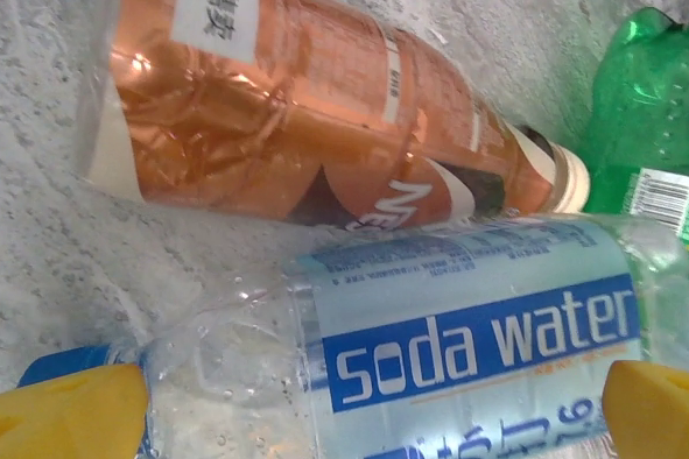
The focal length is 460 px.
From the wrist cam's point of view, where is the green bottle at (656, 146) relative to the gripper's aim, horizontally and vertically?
10.2 cm to the right, 2.5 cm up
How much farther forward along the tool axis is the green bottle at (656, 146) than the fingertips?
about 9.0 cm
